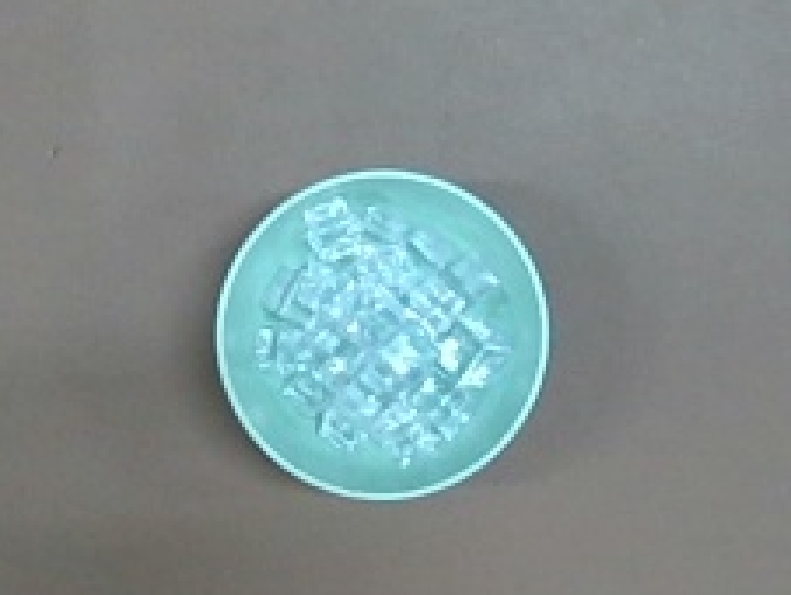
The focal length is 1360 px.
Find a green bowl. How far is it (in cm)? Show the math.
Location: (421, 432)
Opposite edges: (218, 336), (547, 336)
Size in pixels = 547 − 218 = 329 px
True size ≈ 13.7 cm
Distance from the camera = focal length × true size / size in pixels = 1360 × 13.7 / 329 = 56.6 cm
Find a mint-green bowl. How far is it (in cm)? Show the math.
Location: (428, 204)
Opposite edges: (218, 334), (547, 334)
Size in pixels = 547 − 218 = 329 px
True size ≈ 13.6 cm
Distance from the camera = focal length × true size / size in pixels = 1360 × 13.6 / 329 = 56.2 cm
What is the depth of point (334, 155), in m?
0.59
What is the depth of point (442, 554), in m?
0.61
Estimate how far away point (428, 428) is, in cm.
57.9
